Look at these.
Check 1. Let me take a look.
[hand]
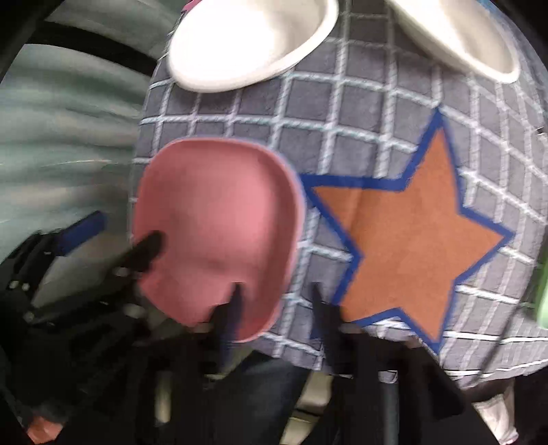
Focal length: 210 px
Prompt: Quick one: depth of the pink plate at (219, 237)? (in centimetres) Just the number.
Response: 13.7

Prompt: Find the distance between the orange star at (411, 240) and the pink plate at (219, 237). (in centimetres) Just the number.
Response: 12.6

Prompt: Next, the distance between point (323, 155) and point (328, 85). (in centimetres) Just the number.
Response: 4.7

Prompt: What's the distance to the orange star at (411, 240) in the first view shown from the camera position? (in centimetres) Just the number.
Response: 11.4

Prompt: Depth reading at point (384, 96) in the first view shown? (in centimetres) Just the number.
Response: 9.6

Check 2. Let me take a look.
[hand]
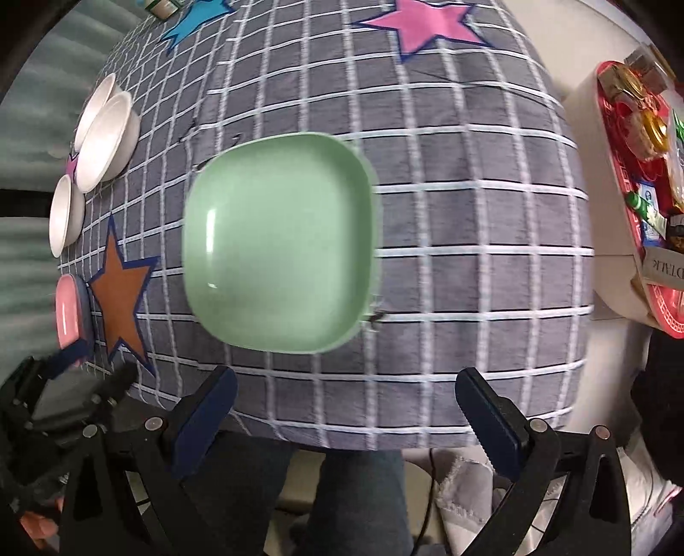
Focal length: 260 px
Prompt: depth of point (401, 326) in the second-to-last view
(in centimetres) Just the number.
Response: 12.7

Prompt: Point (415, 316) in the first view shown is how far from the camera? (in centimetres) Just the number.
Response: 12.3

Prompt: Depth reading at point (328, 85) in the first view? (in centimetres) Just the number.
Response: 10.2

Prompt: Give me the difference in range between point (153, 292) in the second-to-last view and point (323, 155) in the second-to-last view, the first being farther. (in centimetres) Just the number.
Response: 3.2

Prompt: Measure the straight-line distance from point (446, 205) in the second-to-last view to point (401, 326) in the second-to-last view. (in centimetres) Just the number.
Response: 9.4

